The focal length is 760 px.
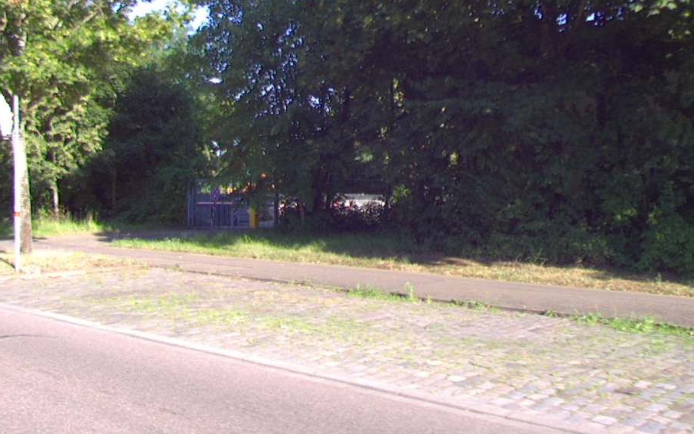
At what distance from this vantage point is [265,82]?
2224 cm

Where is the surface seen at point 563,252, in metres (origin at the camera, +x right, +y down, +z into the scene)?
(4.12, 0.66, 14.42)

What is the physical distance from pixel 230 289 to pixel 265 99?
10021mm

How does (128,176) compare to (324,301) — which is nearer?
(324,301)

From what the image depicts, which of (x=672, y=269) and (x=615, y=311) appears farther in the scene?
(x=672, y=269)

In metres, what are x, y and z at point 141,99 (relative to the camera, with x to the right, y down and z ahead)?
(-8.55, -4.76, 31.85)

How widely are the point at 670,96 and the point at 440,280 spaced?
19.6 ft

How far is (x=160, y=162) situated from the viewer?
119 feet

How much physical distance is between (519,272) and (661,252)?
8.37ft

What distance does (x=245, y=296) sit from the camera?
40.3ft

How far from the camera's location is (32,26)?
15.8 meters

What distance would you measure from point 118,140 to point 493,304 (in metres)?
26.0

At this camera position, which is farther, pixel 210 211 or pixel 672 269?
pixel 210 211

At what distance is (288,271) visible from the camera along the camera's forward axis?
15.6m

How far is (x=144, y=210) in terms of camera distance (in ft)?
115

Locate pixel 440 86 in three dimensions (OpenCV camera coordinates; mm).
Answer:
(2026, -2736, 16408)

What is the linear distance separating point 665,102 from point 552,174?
2915 millimetres

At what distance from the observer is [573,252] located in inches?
565

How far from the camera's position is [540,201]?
15.4 metres

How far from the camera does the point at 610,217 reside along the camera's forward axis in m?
16.1

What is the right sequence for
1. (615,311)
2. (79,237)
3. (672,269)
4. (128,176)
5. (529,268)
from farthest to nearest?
(128,176), (79,237), (529,268), (672,269), (615,311)

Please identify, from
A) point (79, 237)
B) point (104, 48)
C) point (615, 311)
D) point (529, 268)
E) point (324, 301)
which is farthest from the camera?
point (79, 237)

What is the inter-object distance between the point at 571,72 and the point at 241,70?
11333mm
